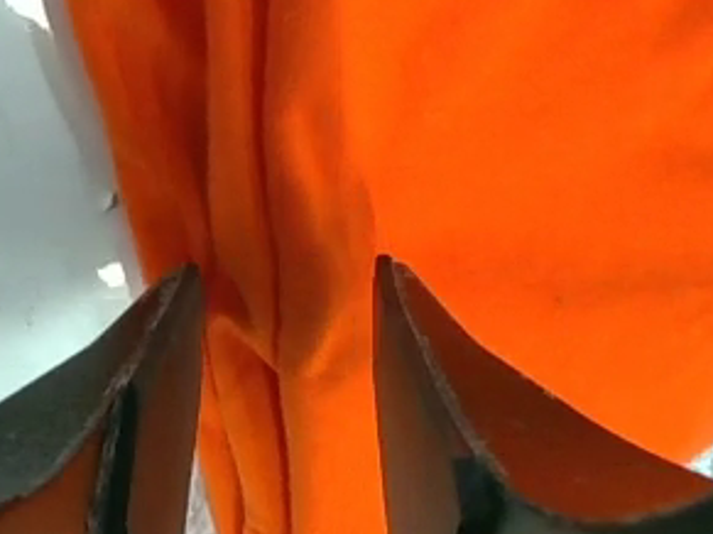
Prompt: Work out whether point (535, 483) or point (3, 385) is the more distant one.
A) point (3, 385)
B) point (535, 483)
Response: A

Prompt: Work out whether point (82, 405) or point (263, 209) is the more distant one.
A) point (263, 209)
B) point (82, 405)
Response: A

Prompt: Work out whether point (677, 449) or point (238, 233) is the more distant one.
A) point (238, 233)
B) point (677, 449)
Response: B

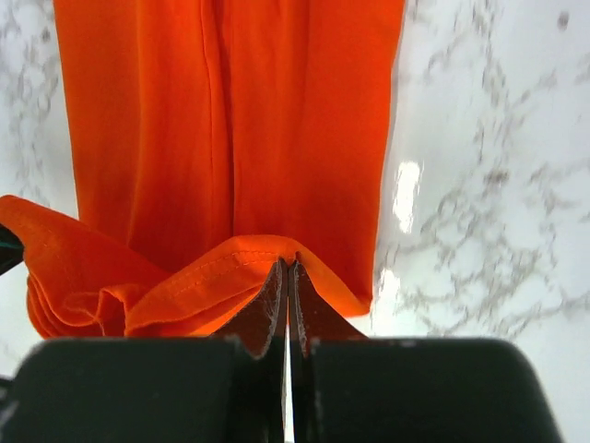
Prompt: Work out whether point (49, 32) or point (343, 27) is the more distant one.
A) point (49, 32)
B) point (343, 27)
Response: A

